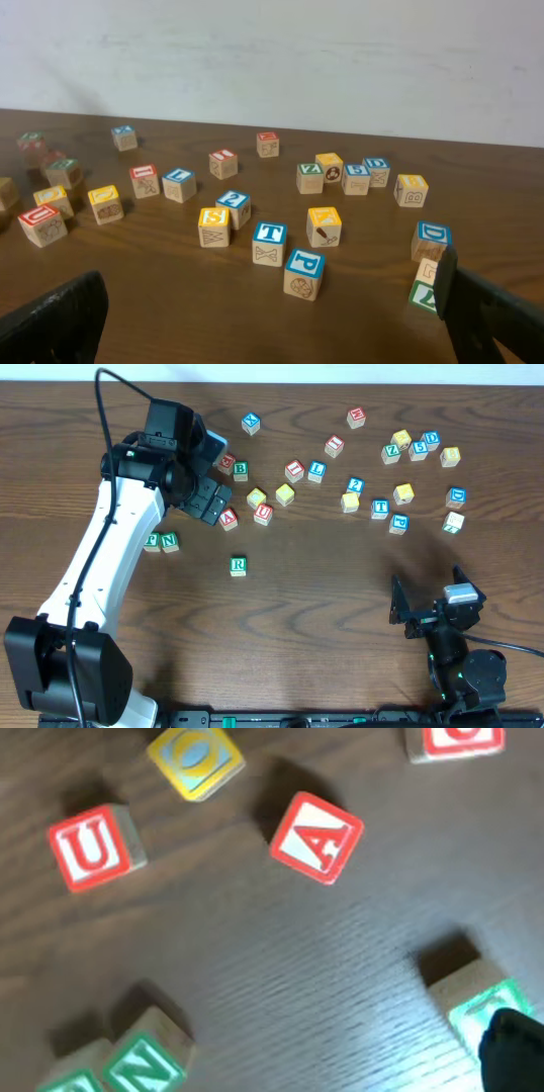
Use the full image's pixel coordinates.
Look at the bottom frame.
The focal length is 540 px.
Could you tell me how far to the left or right the block at pixel (317, 837) is from the fingers? No need to be exact.
right: 4 cm
Compute the distance along the gripper's forward axis from the finger tips to the block at pixel (317, 837). No need to be exact.
13 cm
